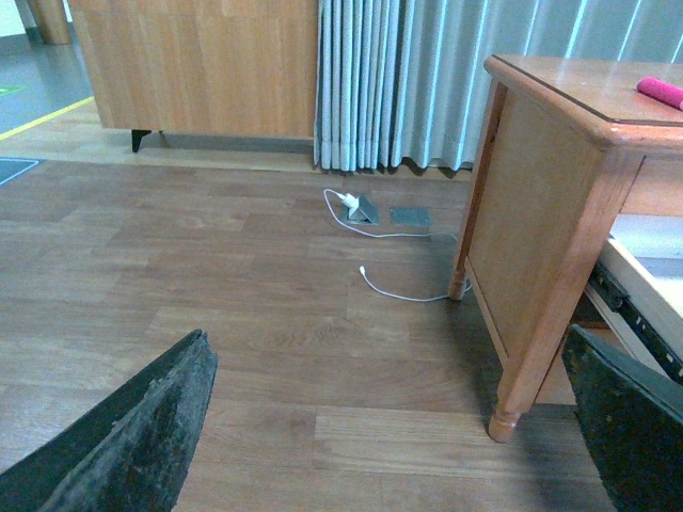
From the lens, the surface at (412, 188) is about 154.3 centimeters away.
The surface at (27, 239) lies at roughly 115.8 centimeters from the camera.
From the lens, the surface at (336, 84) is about 142.4 centimeters away.
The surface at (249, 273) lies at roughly 106.7 centimeters from the camera.
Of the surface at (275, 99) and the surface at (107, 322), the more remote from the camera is the surface at (275, 99).
